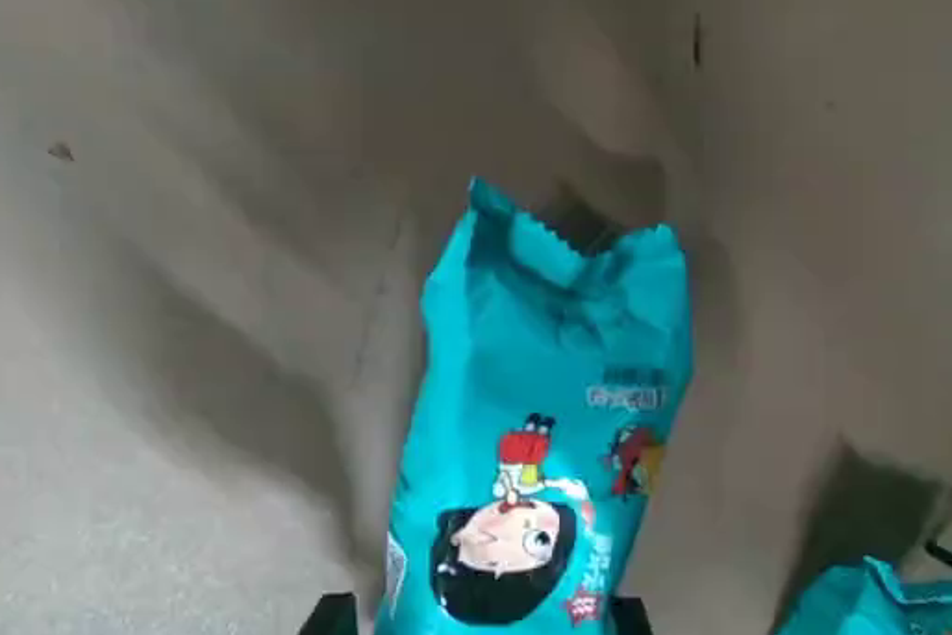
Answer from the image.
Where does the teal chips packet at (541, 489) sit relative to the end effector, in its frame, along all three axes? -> 12 mm right, 35 mm up, 18 mm back
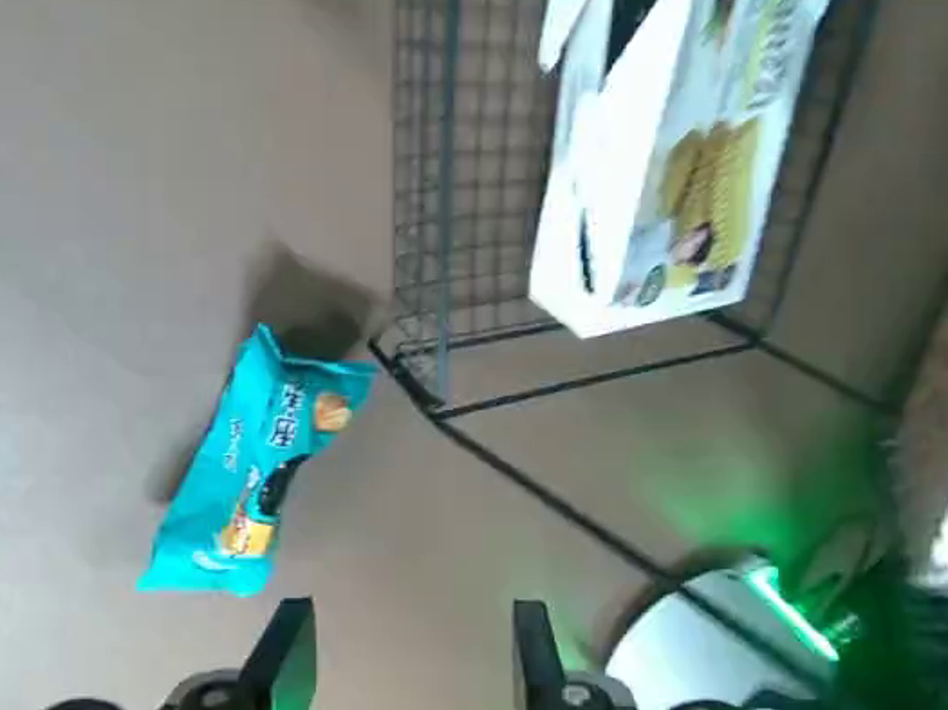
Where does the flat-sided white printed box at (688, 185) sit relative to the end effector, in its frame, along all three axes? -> 97 mm right, 117 mm up, 124 mm forward
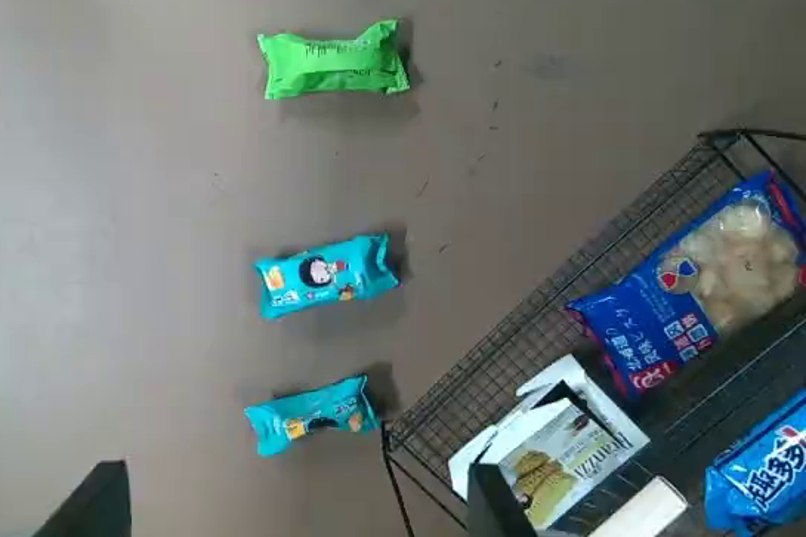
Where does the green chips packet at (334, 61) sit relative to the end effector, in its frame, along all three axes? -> 7 mm right, 185 mm up, 334 mm forward
